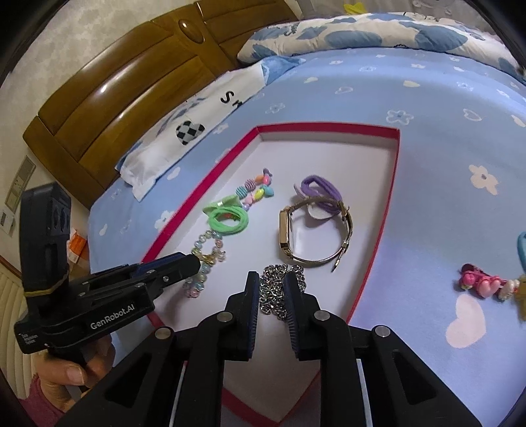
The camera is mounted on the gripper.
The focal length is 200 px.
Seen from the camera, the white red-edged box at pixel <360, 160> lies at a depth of 197 mm.
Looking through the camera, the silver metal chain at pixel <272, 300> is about 149 mm away.
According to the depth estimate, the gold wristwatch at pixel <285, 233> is 154 mm from the camera.
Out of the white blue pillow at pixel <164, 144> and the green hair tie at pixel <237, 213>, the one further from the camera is the white blue pillow.
